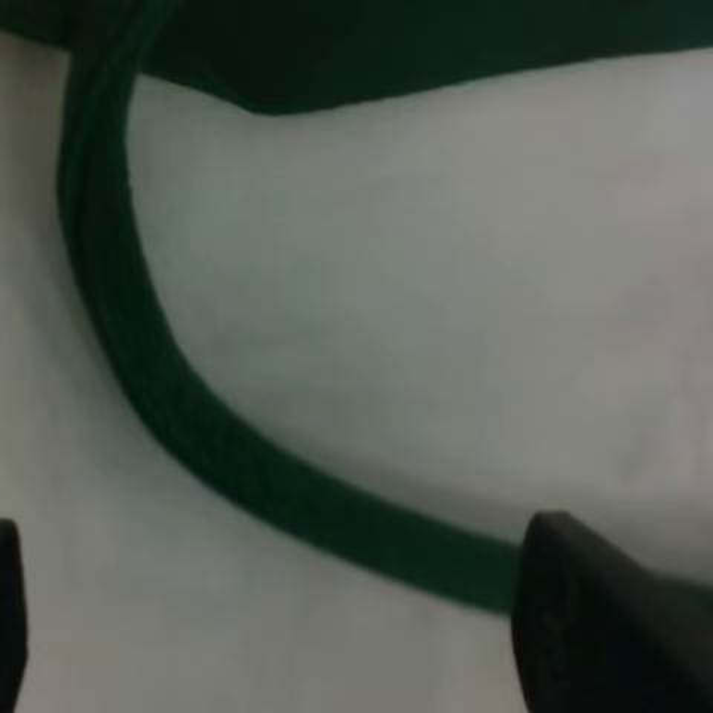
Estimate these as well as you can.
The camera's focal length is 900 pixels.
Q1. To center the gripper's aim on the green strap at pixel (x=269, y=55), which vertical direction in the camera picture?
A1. up

